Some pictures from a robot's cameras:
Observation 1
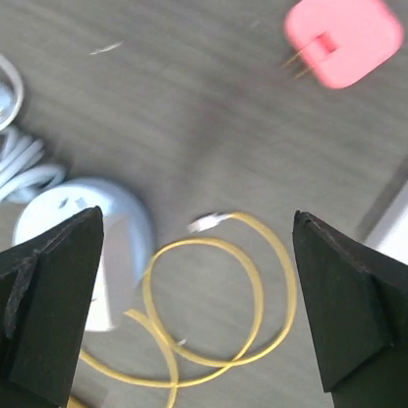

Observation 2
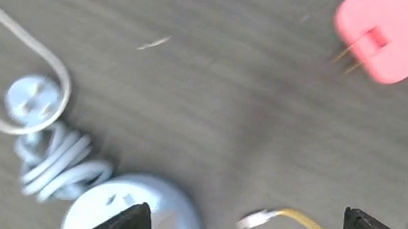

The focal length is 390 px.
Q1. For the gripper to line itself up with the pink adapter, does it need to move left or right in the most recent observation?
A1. right

